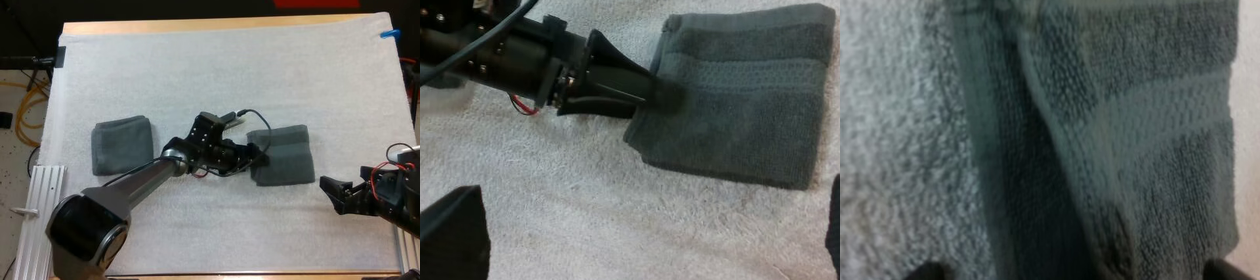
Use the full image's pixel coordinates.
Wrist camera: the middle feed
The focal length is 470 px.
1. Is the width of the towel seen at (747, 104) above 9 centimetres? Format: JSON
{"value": true}
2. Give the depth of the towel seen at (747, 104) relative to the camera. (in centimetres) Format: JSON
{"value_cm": 39.6}
